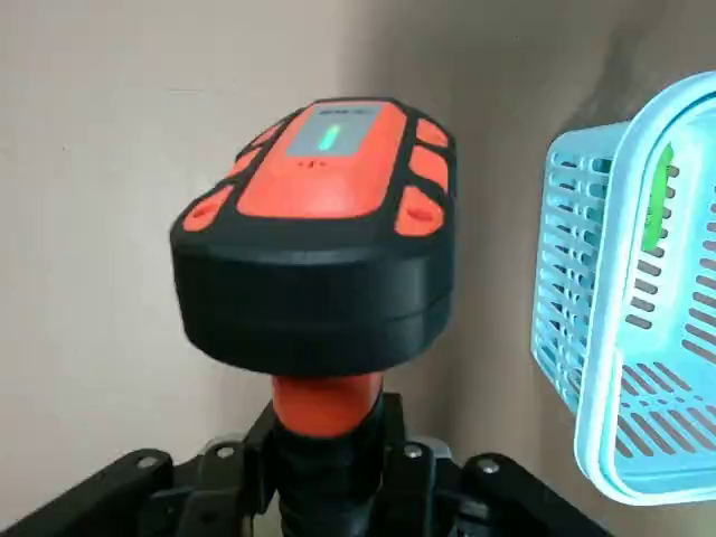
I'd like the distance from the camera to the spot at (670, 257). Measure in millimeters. 474 mm
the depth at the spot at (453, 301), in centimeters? 47.6 cm
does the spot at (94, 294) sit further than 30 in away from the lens no
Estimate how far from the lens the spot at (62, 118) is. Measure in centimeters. 39.0 cm
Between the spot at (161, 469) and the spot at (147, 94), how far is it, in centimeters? 38.5 cm
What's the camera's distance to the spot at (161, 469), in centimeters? 10.1 cm
